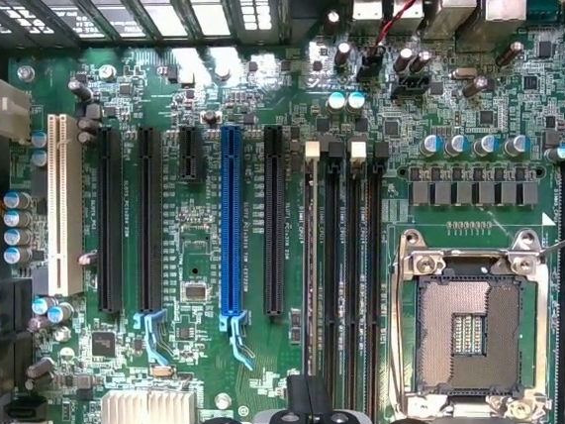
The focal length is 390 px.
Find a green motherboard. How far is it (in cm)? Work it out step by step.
Location: (348, 185)
Edge pixels: (80, 261), (558, 236)
Size in the image = √((558 − 80)² + (261 − 236)²) = 479 px
Real size ≈ 23.2 cm
Distance from the camera = focal length × real size ÷ size in the image = 390 × 23.2 ÷ 479 = 18.9 cm
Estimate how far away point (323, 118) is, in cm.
19.2
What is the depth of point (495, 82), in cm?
18.9
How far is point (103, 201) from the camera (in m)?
0.190
